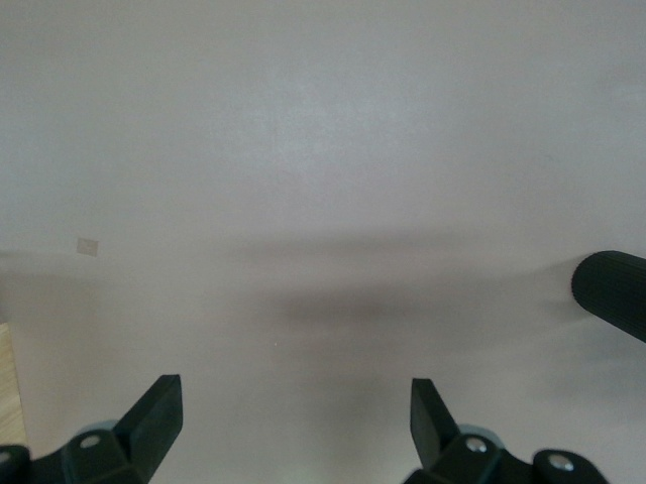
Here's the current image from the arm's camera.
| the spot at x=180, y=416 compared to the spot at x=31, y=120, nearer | The spot at x=180, y=416. |
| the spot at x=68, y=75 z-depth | 518 mm. |
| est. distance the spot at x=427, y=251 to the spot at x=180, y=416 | 438 mm. |
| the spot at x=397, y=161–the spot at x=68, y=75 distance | 458 mm. |
